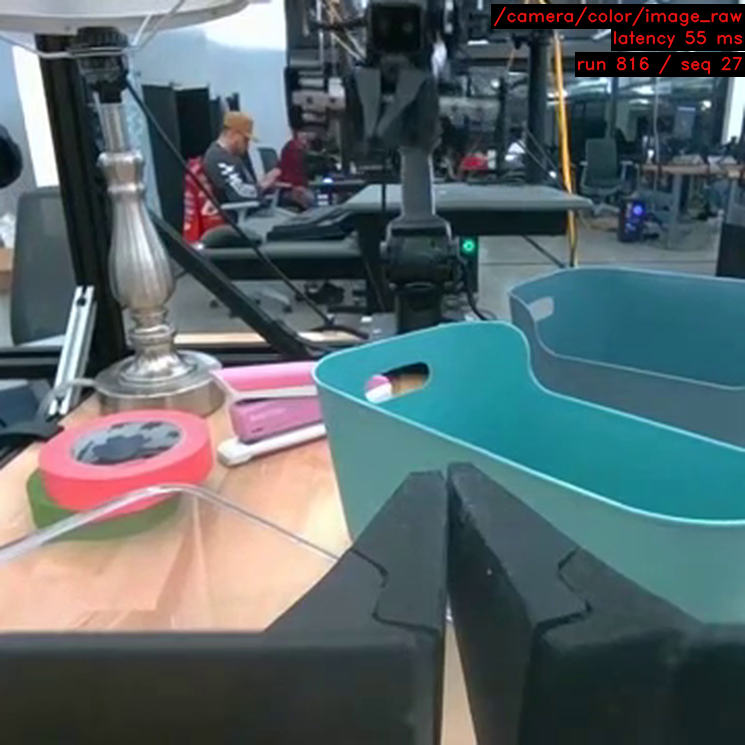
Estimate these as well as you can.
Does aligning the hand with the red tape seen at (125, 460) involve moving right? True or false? false
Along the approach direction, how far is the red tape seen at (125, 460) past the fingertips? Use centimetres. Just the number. 31.7
